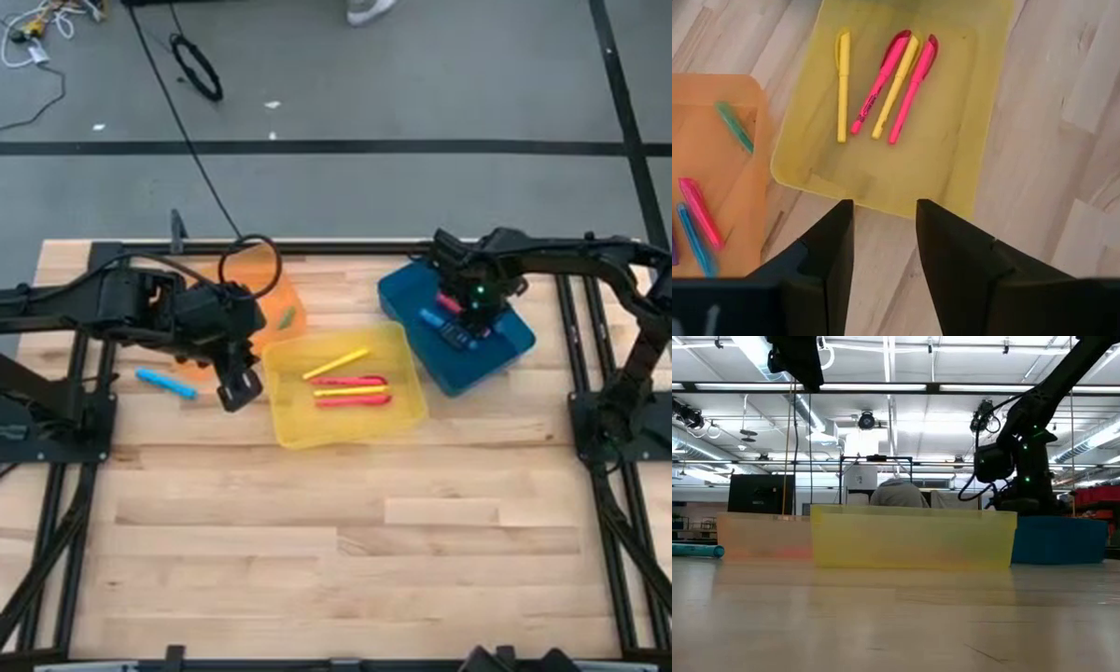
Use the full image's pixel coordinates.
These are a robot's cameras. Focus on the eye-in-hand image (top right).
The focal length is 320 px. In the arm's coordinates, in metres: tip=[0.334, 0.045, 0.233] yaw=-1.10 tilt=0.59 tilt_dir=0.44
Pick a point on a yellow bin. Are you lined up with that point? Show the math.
Yellow bin: pixel (974, 98)
Where the gripper would land: (864, 231)
Error right in the image ≈ 0.128 m
Error up in the image ≈ 0.150 m
Image right, in the arm's axes = (cos(yaw), sin(yaw)) = (cos(-1.10), sin(-1.10)) = (0.454, -0.891)
Image up, in the arm's axes = (-sin(yaw), cos(yaw)) = (0.891, 0.454)
Move = error right × image right + error up × image up = 0.128 × (0.454, -0.891) + 0.150 × (0.891, 0.454) = (0.192, -0.046) m
Goal = tip + move = (0.334, 0.045) + (0.192, -0.046) = (0.526, -0.001) m
Distance to move = √(0.192² + (-0.046)²) = 0.197 m
Lined up (within 0.02 m)? 0.197 ≥ 0.02, so no
